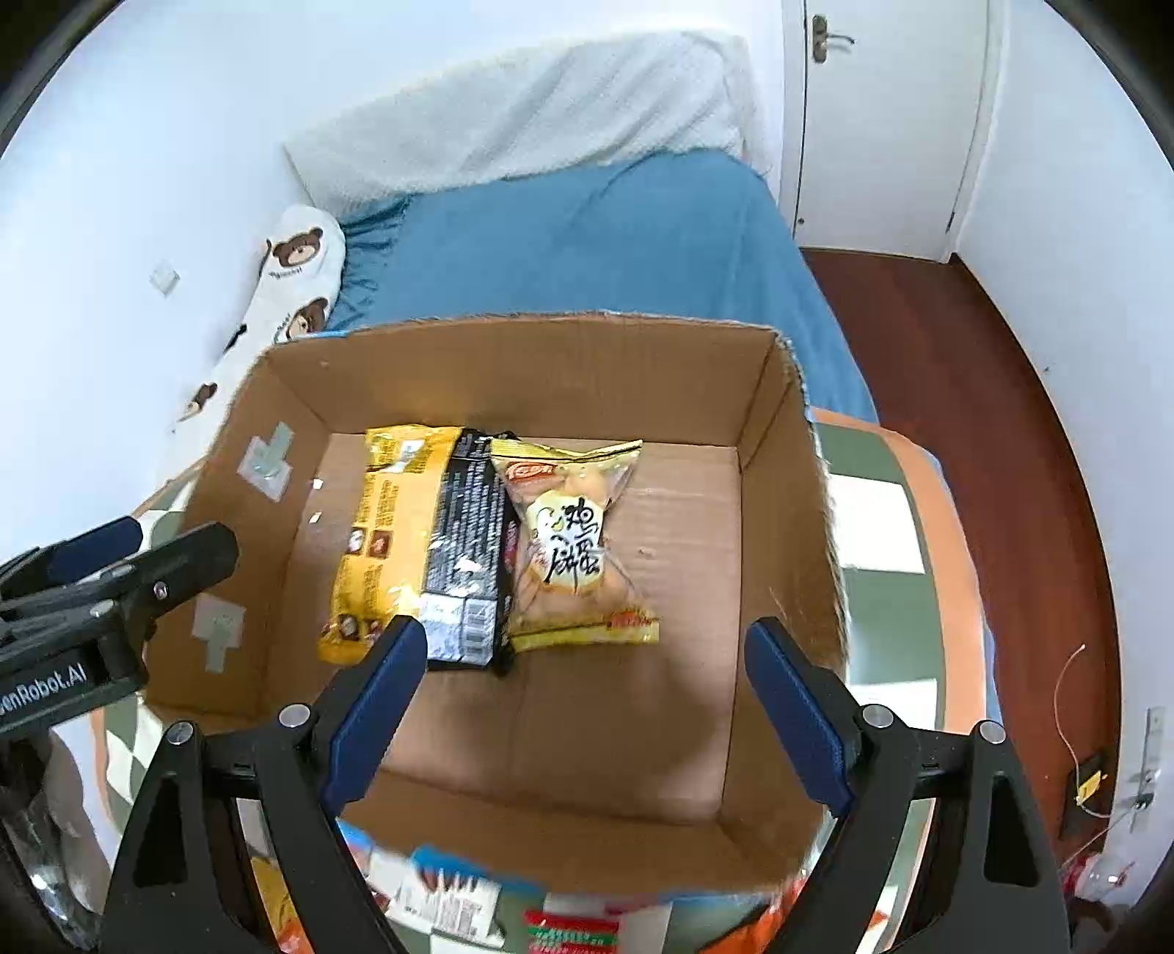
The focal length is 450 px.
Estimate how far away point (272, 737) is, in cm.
6.1
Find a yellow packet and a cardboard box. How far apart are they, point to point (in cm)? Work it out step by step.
Yellow packet: at (572, 591), depth ≈ 23.2 cm
Cardboard box: at (617, 770), depth ≈ 21.6 cm
Difference in the image plane ≈ 10.3 cm
Depth difference = 23.2 − 21.6 = 1.6 cm
Distance = √(difference in the image plane² + depth difference²) = √(10.3² + 1.6²) = 10.4 cm
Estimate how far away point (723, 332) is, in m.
0.206
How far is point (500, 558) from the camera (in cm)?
25.2
